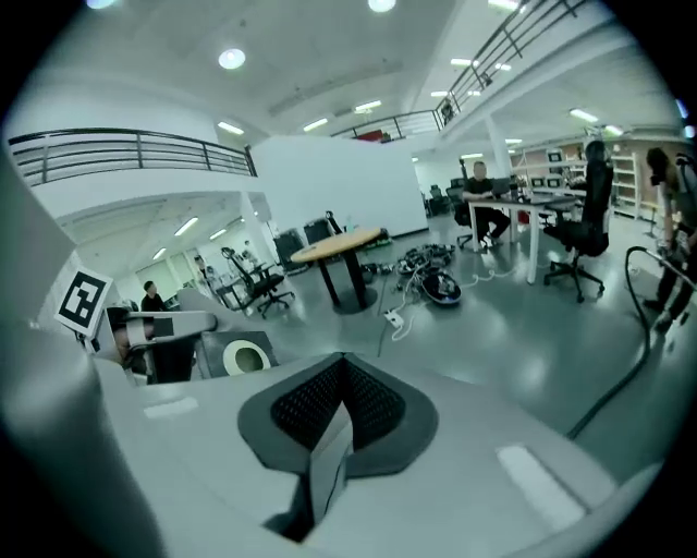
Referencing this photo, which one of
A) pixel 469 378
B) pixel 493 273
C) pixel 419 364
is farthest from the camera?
pixel 493 273

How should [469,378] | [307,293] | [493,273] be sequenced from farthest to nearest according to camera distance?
[307,293]
[493,273]
[469,378]

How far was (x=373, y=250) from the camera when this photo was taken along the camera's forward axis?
11.298 ft

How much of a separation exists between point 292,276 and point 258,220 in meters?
1.475

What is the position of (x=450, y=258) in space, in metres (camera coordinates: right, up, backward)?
(1.299, 0.216, -1.897)

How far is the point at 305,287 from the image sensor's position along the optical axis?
2.832 m

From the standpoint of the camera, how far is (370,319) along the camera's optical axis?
1.474 metres

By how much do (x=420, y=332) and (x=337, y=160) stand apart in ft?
11.368

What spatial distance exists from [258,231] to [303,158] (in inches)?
71.91

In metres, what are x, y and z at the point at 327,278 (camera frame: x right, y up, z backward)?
(-0.233, -0.030, -1.804)

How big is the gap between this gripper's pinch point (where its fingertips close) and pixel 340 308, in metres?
1.739

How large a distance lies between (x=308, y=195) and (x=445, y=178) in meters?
4.163

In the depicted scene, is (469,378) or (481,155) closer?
(469,378)

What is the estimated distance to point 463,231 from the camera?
8.636 ft

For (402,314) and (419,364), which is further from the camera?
(402,314)

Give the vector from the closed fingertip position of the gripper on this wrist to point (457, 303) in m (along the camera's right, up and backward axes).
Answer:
(0.931, -0.181, -1.123)

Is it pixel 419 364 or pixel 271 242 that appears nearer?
pixel 419 364

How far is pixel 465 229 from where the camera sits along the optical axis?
271.5cm

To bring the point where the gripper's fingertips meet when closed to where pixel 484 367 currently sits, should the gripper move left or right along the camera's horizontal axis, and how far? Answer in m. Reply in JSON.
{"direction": "right", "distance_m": 0.764}

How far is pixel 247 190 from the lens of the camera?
3.103m

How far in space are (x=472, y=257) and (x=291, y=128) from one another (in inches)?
261.14

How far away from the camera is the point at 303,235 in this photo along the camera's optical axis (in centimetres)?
363.0

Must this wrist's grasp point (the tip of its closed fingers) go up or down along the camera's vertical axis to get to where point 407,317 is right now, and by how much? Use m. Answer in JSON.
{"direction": "down", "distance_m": 0.302}

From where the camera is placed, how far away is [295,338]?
157.3 centimetres

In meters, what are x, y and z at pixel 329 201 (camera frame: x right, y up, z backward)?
(-0.404, 1.599, -3.333)

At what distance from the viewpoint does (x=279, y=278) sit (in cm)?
233.3

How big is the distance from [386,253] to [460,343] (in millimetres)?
2233
